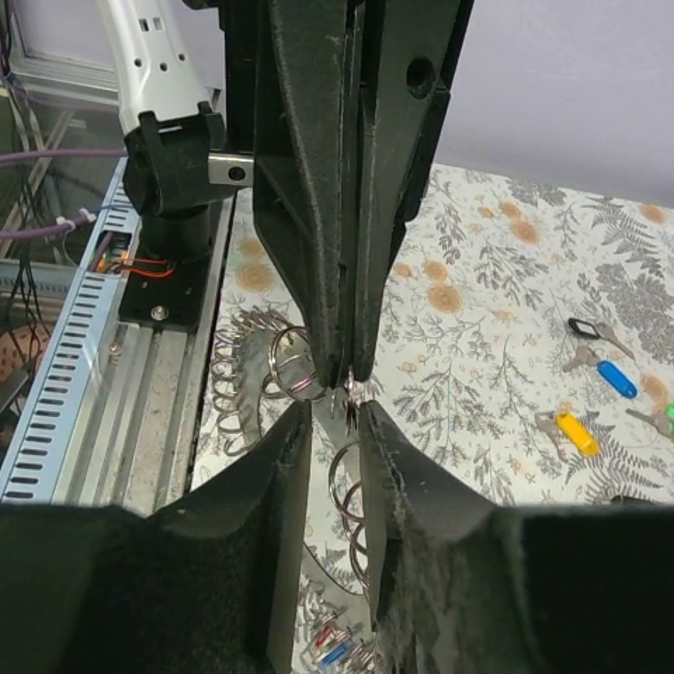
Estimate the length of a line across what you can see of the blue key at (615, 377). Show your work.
True size ≈ 4.8 cm
Opposite edges: (599, 361), (634, 396)
Apparent size = √((634 - 599)² + (396 - 361)²) = 49 px
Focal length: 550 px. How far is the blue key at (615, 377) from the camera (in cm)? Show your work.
Depth = focal length · true size / apparent size = 550 · 4.8 / 49 = 53.9 cm
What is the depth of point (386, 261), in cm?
14.6
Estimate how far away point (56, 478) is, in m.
0.397
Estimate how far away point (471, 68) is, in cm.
70.3
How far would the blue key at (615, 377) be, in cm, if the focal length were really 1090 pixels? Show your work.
Depth = focal length · true size / apparent size = 1090 · 4.8 / 49 = 106.8 cm
